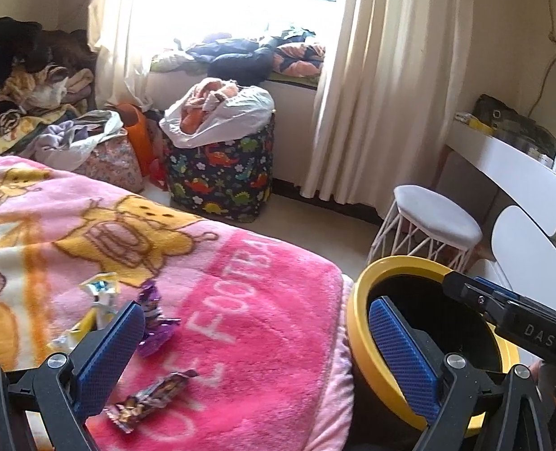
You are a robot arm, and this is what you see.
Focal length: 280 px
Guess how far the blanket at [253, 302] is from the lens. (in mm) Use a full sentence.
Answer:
The blanket at [253, 302] is at a depth of 295 millimetres.
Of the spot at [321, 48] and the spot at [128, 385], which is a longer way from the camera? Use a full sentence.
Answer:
Out of the spot at [321, 48] and the spot at [128, 385], the one further from the camera is the spot at [321, 48].
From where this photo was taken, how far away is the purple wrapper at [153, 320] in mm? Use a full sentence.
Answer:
The purple wrapper at [153, 320] appears at a camera distance of 229 millimetres.
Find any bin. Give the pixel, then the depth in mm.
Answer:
[357, 325], 254 millimetres
